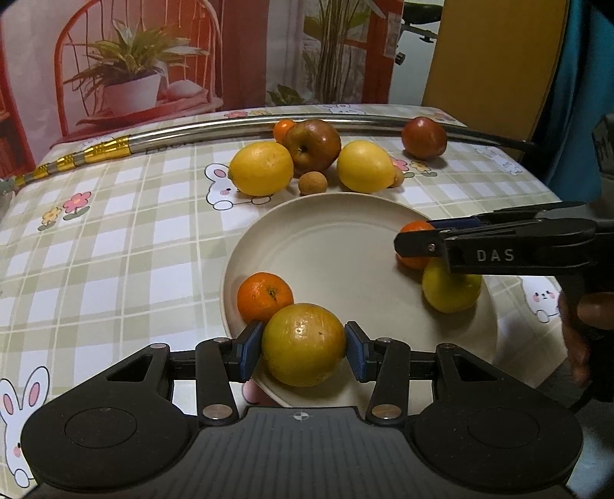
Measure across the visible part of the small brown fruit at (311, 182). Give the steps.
Real span ≈ 2.9 cm
Edge pixels: (298, 185), (326, 180)
Span in the image = √((326 - 298)² + (185 - 180)²) = 28 px
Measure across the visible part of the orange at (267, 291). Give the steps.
Real span ≈ 3.4 cm
Edge pixels: (239, 313), (283, 280)
Span in the image = √((283 - 239)² + (313 - 280)²) = 55 px
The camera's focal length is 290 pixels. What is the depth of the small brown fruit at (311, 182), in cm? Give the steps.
Distance = focal length × real span / span in the image = 290 × 2.9 / 28 = 30.0 cm
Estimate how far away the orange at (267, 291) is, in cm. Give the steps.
Distance = focal length × real span / span in the image = 290 × 3.4 / 55 = 17.9 cm
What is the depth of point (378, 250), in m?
0.236
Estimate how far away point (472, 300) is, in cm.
17.3
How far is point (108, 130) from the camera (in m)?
0.537
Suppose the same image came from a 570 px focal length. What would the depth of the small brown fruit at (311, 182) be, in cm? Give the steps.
Distance = focal length × real span / span in the image = 570 × 2.9 / 28 = 59.0 cm
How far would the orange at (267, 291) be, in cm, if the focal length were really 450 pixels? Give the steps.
Distance = focal length × real span / span in the image = 450 × 3.4 / 55 = 27.8 cm
